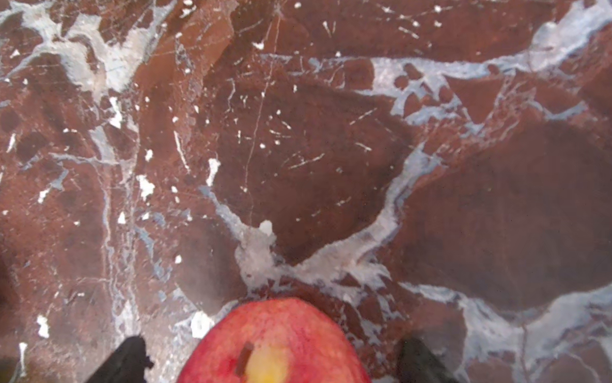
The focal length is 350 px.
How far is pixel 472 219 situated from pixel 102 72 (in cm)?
15.3

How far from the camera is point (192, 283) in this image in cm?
13.3

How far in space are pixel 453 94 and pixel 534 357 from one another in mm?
84

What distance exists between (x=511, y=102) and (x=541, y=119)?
0.01 m

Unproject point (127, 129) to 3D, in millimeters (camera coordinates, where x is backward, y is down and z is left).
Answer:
(-134, -24, 73)

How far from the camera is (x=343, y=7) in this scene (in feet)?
0.43

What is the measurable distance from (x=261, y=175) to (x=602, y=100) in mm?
118

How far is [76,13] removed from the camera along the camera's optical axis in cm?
13.5

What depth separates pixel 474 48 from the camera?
12.8 centimetres

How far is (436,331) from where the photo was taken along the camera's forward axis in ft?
0.42

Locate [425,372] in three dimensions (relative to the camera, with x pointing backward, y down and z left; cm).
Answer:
(-8.5, 3.7, -2.5)

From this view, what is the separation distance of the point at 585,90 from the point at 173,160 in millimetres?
148

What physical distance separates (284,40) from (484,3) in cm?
7.3

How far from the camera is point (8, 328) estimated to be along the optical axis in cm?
13.6

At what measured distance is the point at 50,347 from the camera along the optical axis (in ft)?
0.44

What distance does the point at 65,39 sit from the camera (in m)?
0.14

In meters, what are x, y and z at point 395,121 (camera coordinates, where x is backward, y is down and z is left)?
(-0.129, -0.024, -0.032)

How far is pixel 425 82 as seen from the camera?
129mm
